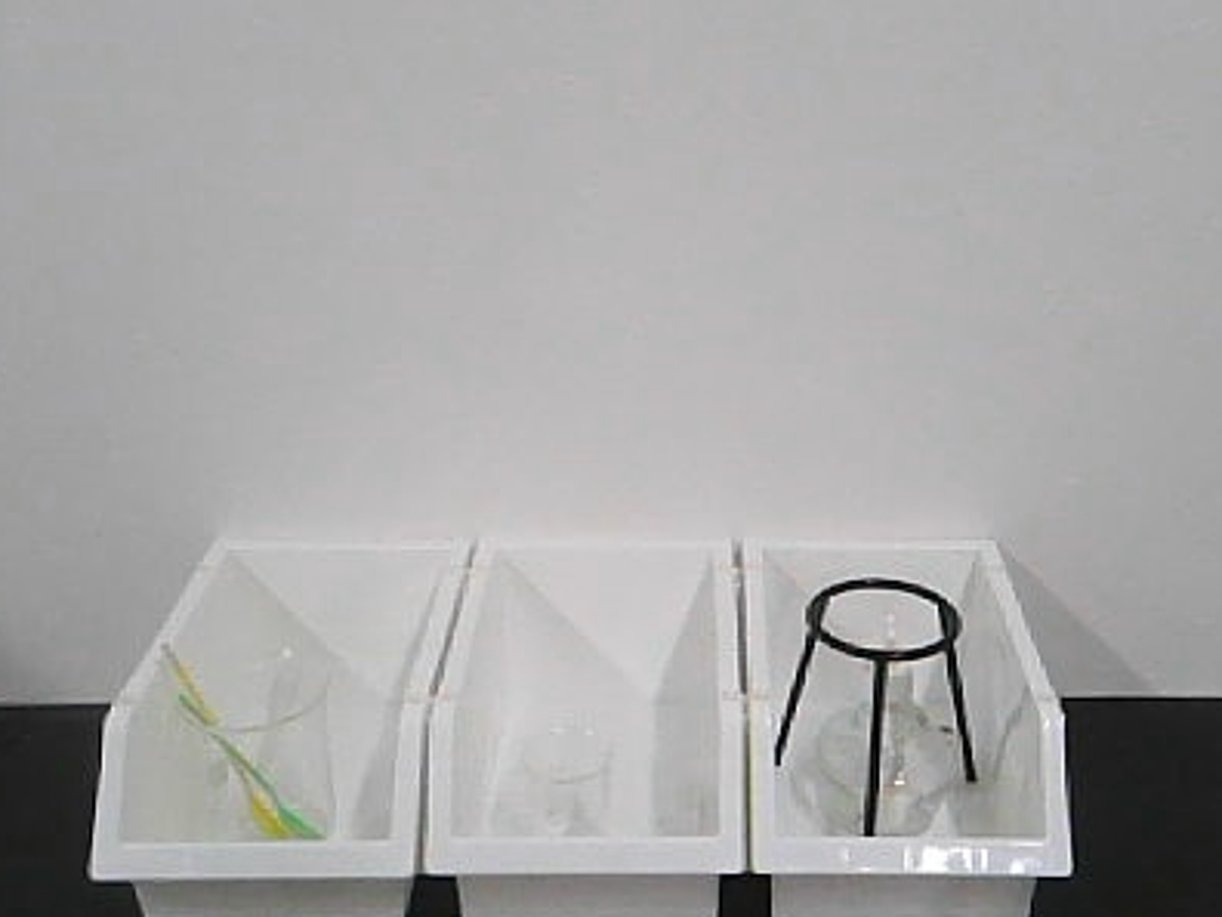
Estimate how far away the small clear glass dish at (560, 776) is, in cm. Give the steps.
Actual size: about 4.9 cm
Edge pixels: (516, 776), (603, 776)
Size in the image = 603 - 516 = 87 px
Focal length: about 1520 px
Distance from the camera = focal length * actual size / size in the image = 1520 * 4.9 / 87 = 85.6 cm
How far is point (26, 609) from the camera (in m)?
0.939
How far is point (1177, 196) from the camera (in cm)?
83.6
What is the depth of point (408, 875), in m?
0.730
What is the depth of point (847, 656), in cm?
92.8
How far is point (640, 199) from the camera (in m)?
0.833
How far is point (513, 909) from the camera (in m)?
0.764
